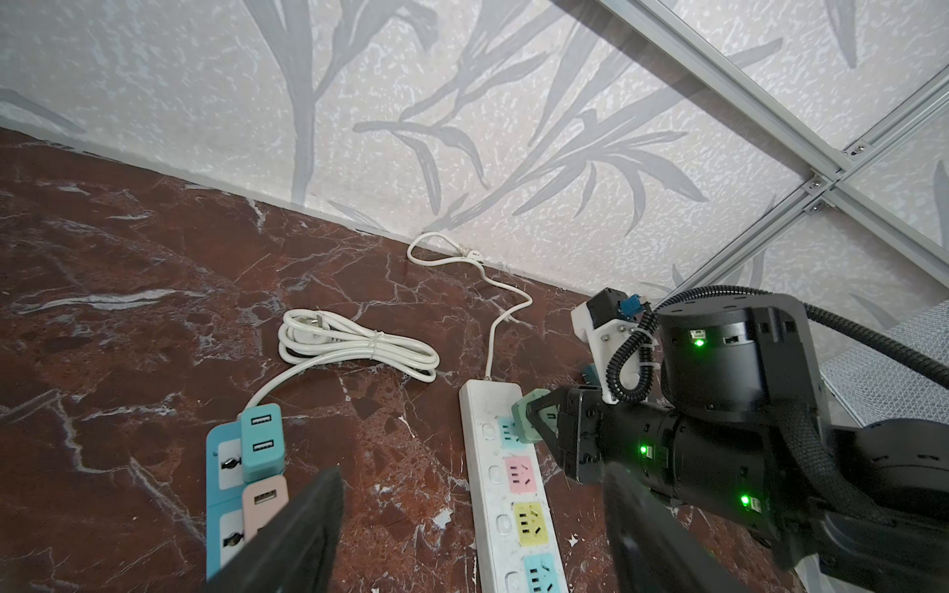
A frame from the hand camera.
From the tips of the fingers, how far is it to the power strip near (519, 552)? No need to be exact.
0.29 m

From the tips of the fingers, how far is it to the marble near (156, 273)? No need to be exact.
0.43 m

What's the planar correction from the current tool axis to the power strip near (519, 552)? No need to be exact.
right 0.05 m, down 0.26 m

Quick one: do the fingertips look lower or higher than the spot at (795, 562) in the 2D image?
higher

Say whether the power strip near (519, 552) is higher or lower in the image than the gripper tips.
lower

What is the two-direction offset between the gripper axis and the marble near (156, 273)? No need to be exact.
left 0.33 m, down 0.05 m

